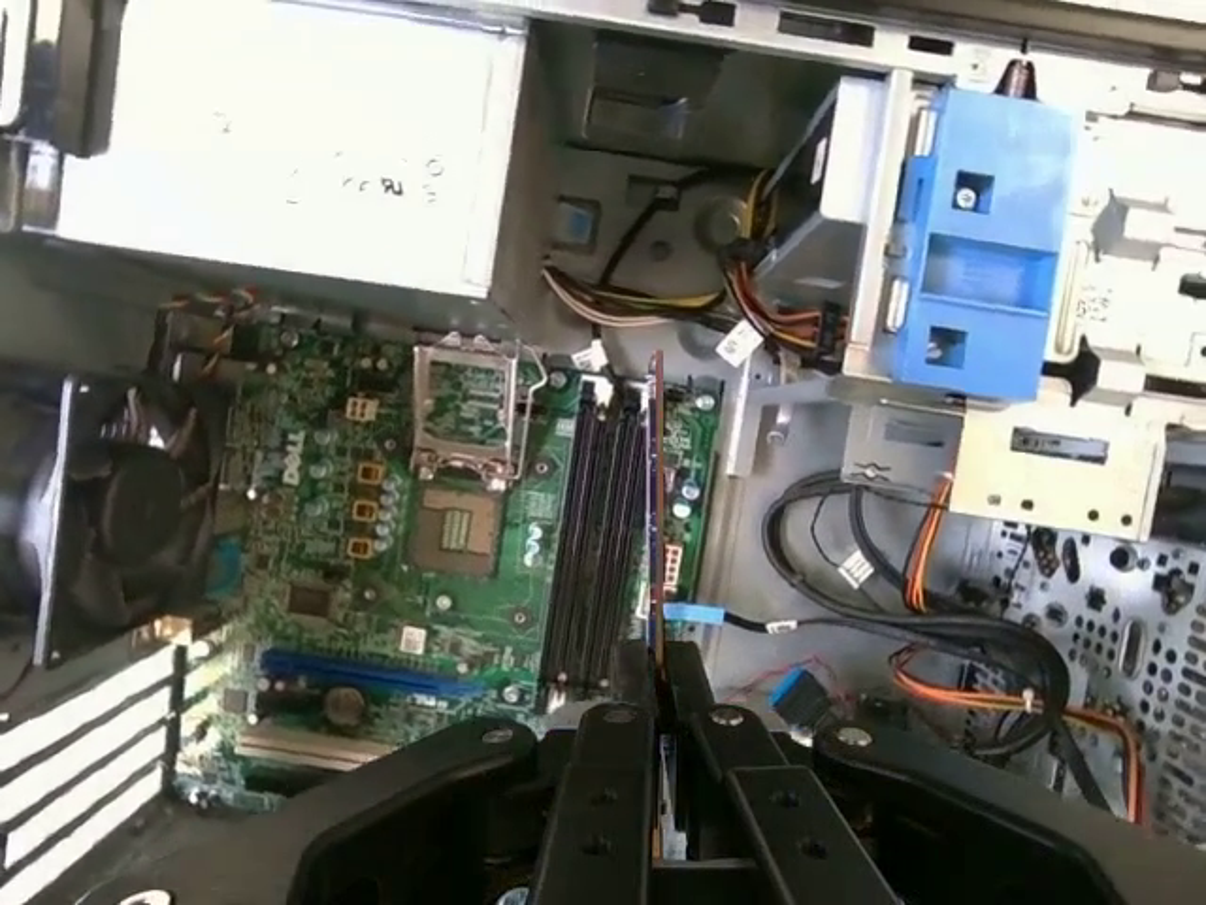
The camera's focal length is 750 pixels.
Please state how far the blue bracket @ (982, 212) has to travel left/right, up/down and forward/back, in directions relative to the camera, to get to the motherboard @ (396, 589). In mm, please.
Left by 207mm, down by 132mm and forward by 160mm
Suppose the fingers open to 20mm. Is the blue bracket narrow enough to slip between them? Reply YES or NO.
NO
